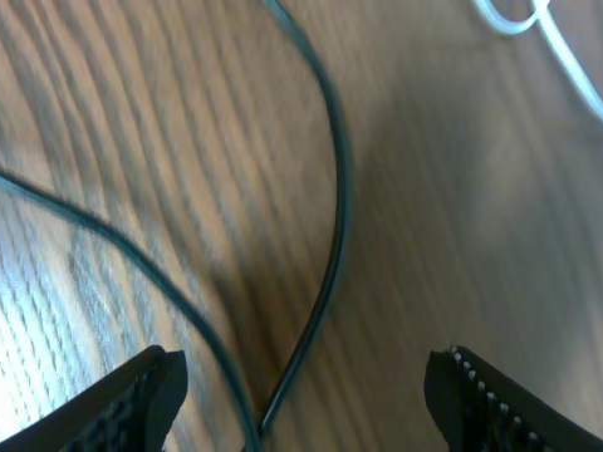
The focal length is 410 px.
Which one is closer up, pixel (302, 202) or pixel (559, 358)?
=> pixel (302, 202)
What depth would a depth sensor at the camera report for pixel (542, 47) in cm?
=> 19.5
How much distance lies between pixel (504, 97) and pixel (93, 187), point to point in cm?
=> 17.6
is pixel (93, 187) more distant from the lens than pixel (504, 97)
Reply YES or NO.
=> NO
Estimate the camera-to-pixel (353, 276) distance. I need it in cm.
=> 15.8
